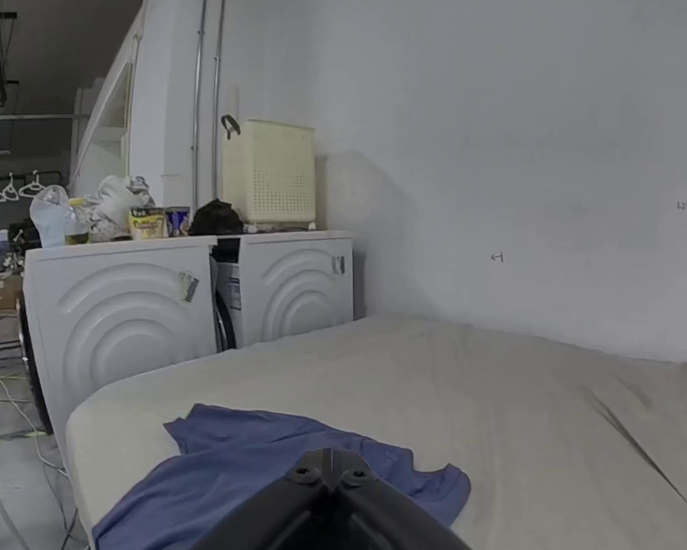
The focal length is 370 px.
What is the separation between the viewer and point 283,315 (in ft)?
4.25

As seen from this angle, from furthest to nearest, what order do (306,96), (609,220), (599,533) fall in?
1. (306,96)
2. (609,220)
3. (599,533)

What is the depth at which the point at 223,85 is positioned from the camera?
6.344ft

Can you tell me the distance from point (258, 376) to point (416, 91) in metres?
1.28

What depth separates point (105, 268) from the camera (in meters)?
0.84

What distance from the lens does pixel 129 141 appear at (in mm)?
2262

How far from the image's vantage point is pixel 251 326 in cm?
119.9

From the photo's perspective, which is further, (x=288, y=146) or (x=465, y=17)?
(x=288, y=146)

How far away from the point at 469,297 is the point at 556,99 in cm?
79.2

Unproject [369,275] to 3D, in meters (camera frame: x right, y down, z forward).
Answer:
(0.120, 0.001, 1.676)

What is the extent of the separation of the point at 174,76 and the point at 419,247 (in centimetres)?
162.1

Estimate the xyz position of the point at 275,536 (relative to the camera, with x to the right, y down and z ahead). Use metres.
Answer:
(-0.014, 0.055, 0.064)

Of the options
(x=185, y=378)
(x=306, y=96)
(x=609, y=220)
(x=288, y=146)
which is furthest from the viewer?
(x=306, y=96)

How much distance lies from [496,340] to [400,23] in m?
1.41

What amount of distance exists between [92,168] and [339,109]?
418.9 cm

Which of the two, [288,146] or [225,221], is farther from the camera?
[288,146]

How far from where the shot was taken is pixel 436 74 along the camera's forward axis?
4.382 ft

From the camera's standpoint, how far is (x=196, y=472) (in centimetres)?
44.9

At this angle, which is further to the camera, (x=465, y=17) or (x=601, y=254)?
(x=465, y=17)

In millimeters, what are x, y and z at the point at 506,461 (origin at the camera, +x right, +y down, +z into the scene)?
(243, 272, 460)

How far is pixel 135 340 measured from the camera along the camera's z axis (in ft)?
2.98

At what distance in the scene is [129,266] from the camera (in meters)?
0.89

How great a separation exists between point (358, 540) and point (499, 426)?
591mm
